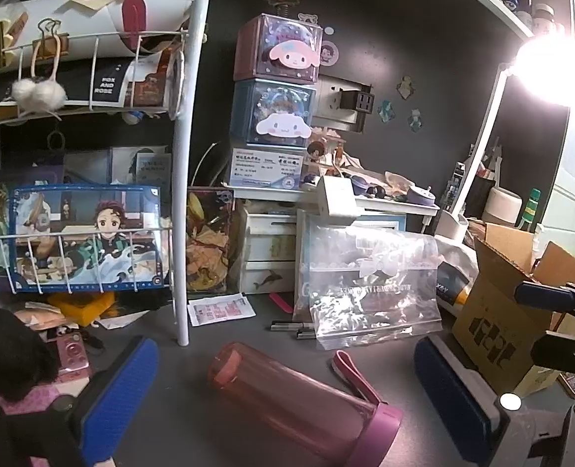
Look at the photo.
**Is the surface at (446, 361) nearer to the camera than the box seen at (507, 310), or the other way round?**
the surface at (446, 361)

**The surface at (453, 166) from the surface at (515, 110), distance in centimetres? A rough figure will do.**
26 cm

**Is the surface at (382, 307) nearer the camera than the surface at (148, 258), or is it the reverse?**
the surface at (148, 258)

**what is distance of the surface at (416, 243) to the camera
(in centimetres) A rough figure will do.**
47 cm

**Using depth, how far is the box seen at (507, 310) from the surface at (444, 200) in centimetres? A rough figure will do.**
40 cm

